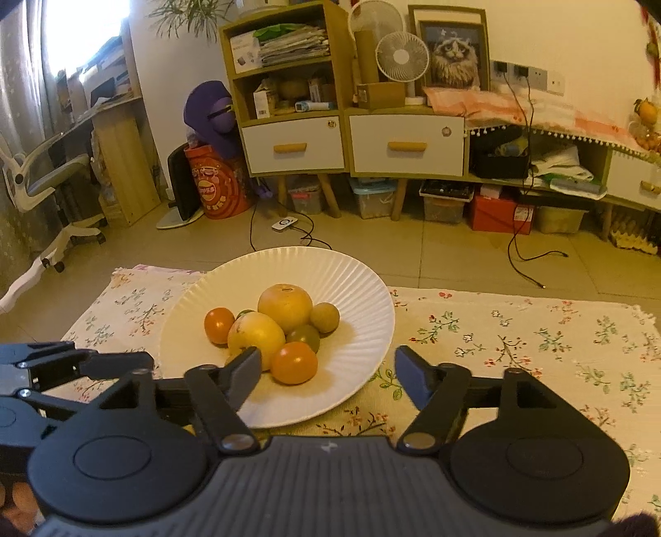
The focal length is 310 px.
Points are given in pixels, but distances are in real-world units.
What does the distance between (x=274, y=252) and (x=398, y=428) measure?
0.738ft

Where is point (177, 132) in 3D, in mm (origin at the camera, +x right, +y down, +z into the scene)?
(-806, -793, 1369)

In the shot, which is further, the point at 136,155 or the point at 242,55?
the point at 136,155

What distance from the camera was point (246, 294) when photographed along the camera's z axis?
0.319m

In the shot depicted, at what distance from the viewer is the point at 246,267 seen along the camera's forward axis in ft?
1.087

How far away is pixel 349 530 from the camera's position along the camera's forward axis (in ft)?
0.114

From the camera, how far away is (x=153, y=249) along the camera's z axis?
1215mm

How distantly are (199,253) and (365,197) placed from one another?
0.662m

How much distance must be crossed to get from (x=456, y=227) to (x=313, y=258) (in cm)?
85.1

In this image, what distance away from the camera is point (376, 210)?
3.613 feet

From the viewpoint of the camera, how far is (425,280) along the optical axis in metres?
0.828

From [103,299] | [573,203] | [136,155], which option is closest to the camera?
[103,299]

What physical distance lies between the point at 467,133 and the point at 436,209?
0.304m

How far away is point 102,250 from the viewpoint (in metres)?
1.320

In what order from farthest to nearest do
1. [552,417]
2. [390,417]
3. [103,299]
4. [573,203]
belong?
[573,203], [103,299], [390,417], [552,417]

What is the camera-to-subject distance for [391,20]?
0.790 meters

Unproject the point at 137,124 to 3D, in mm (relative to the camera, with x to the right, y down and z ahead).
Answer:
(-1144, -938, 1410)

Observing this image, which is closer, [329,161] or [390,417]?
[390,417]

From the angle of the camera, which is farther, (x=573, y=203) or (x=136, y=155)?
(x=136, y=155)

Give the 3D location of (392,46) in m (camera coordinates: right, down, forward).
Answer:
(0.214, -0.777, 0.788)

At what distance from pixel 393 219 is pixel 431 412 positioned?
108.3 centimetres

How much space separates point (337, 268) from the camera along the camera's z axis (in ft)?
1.027

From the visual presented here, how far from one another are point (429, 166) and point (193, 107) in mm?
898
